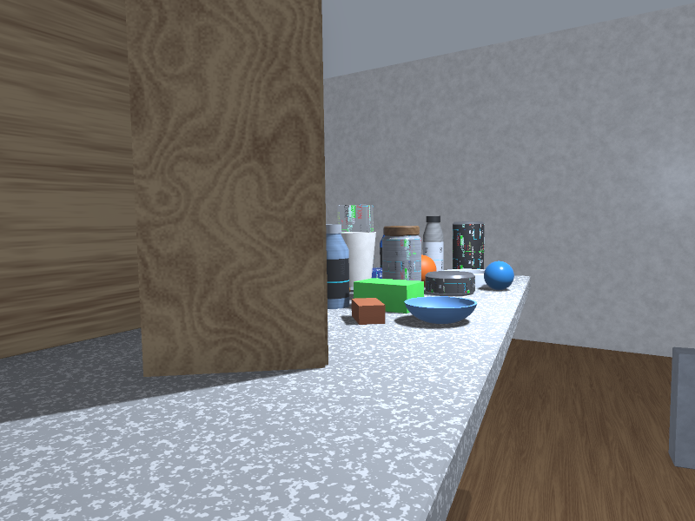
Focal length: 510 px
From the lens, point (135, 353) is about fifty-one centimetres away.
Looking at the block at pixel (389, 292) and the cup at pixel (360, 254), what sits nearer the lens is the block.
Of point (546, 502) and the can at pixel (450, 283), the one with the larger depth is point (546, 502).
The real-world distance between point (114, 30) and the block at pixel (389, 292) is approximately forty-seven centimetres.
For point (288, 58) versus point (114, 30), closer to the camera is point (288, 58).
The z-distance from the camera to point (164, 12) is forty-one centimetres.
The camera is separated from point (245, 471) by twenty-seven centimetres.
